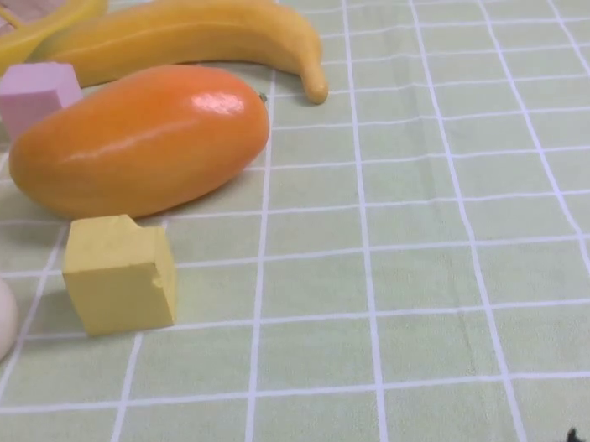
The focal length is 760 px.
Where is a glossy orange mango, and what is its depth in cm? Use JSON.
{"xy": [157, 139], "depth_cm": 35.0}
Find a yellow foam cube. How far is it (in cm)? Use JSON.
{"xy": [120, 275], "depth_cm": 29.6}
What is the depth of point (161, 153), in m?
0.35
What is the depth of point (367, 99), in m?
0.45
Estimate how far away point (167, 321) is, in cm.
31.5
